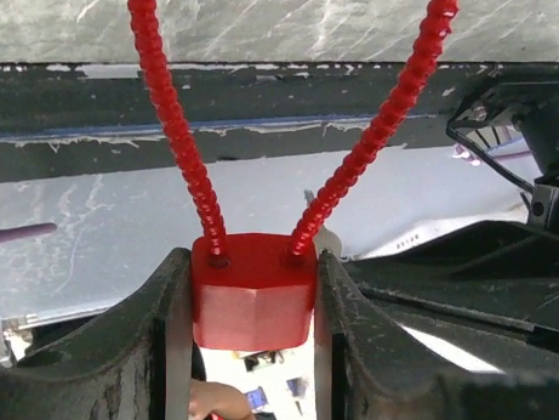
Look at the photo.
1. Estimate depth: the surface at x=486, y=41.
It's roughly 0.368 m from the lens.
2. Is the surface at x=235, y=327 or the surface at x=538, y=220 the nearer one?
The surface at x=235, y=327 is nearer.
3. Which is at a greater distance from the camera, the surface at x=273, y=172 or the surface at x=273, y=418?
The surface at x=273, y=418.
